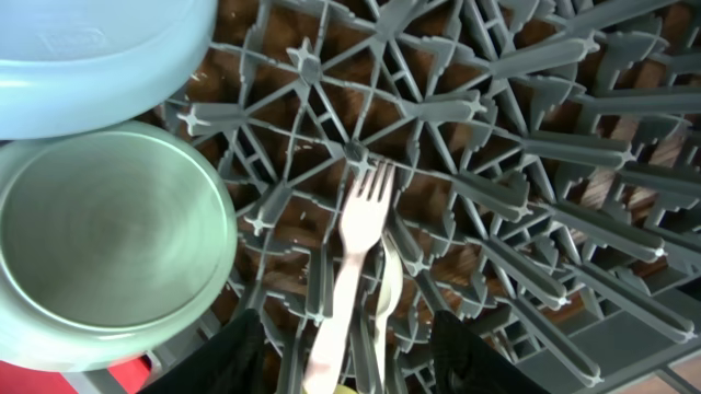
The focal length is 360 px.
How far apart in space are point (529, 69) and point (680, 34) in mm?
113

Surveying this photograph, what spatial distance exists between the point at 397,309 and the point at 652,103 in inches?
7.81

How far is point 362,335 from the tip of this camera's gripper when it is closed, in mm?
137

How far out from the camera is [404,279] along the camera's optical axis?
24.8 cm

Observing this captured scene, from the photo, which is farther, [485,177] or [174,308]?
[485,177]

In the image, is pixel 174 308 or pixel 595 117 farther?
pixel 595 117

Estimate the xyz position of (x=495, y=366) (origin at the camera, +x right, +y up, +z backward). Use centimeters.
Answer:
(2.7, -3.1, -6.3)

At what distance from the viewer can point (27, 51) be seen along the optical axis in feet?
0.349

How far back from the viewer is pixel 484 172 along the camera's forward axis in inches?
9.38

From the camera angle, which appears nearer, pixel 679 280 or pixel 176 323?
pixel 176 323

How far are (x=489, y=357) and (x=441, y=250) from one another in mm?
177

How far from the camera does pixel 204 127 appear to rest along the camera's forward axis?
8.55 inches

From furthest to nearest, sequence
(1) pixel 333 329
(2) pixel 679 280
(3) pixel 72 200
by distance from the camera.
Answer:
(2) pixel 679 280, (1) pixel 333 329, (3) pixel 72 200

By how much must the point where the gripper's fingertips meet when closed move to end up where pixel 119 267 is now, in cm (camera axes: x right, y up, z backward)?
(-9.0, 0.6, -4.6)

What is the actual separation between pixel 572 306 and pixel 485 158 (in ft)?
0.456

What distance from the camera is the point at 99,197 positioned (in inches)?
5.60

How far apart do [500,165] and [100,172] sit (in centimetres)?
22.4

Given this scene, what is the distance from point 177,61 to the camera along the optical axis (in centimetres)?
14.7

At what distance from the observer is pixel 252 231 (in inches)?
9.45

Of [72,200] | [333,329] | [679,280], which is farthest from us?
[679,280]

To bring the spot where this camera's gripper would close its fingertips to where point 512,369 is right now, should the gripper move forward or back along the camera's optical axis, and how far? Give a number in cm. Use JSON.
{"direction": "back", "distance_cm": 3.2}

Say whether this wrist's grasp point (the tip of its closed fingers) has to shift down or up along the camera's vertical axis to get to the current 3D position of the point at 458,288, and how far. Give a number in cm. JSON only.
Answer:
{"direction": "down", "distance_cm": 3.3}

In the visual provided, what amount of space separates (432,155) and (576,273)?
13.1 centimetres

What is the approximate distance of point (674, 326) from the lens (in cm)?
17.9

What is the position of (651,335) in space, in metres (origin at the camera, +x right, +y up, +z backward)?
(0.197, -0.091, -0.228)

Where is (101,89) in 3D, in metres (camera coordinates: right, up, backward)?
(-0.087, 0.038, -0.124)

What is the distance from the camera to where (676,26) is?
22.2 cm
